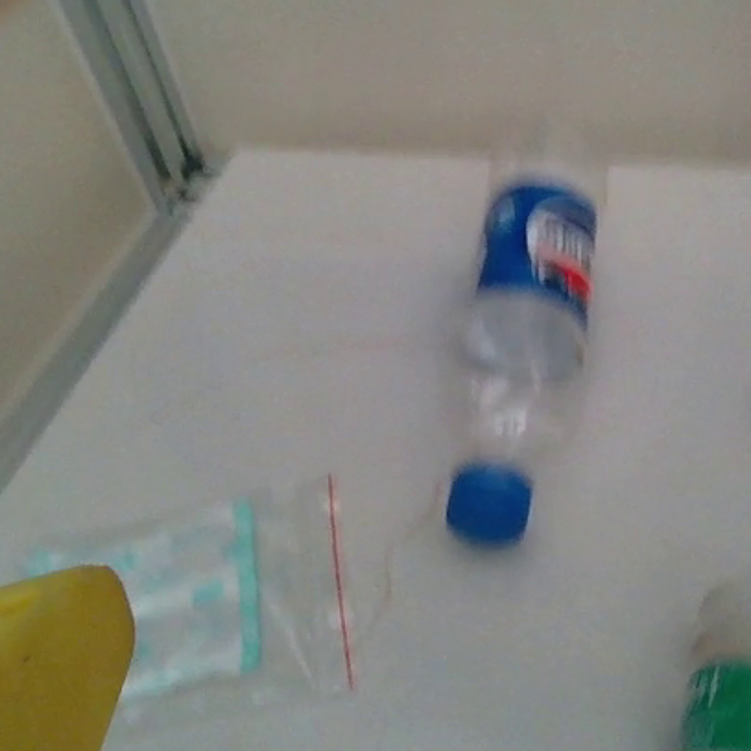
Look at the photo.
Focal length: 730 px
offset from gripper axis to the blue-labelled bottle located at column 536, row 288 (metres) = 0.022 to the right; 0.045 down
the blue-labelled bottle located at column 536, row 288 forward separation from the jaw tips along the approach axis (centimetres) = 21.7
